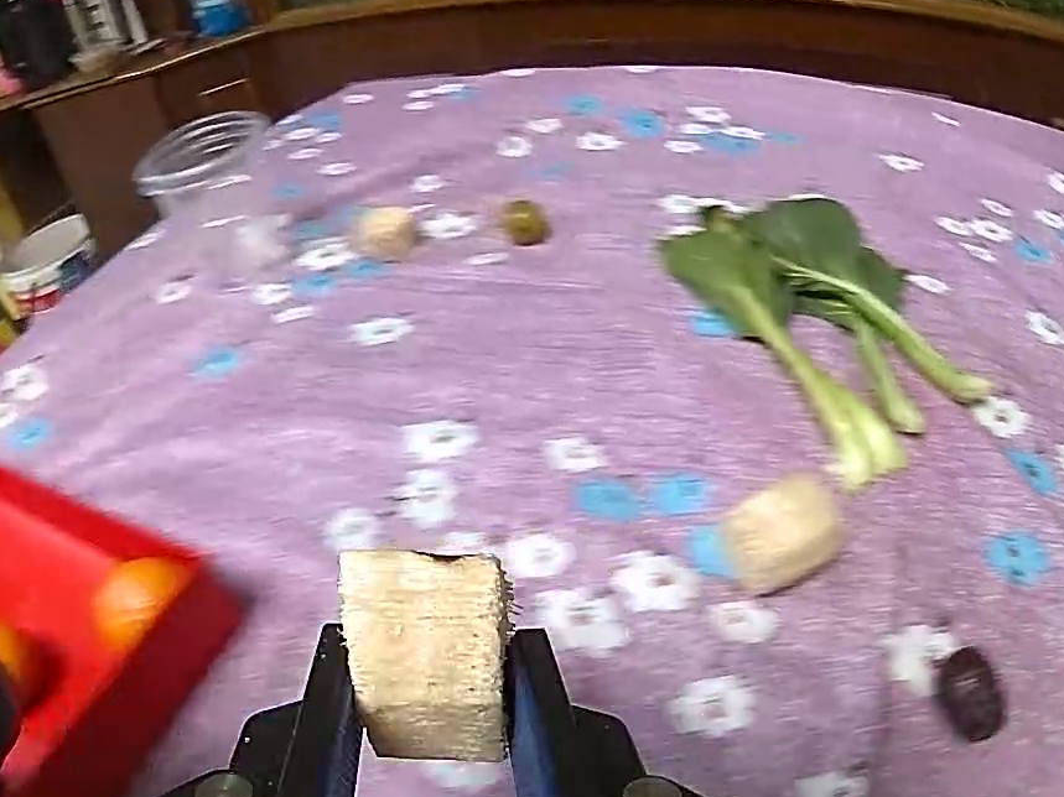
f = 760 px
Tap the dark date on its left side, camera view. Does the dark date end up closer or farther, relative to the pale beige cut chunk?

farther

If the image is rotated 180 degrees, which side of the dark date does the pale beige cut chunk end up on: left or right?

right

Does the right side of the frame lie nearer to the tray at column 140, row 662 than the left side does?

no

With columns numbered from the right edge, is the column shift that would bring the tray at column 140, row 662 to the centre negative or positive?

negative

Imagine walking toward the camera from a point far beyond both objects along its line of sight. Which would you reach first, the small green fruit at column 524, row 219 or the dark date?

the small green fruit

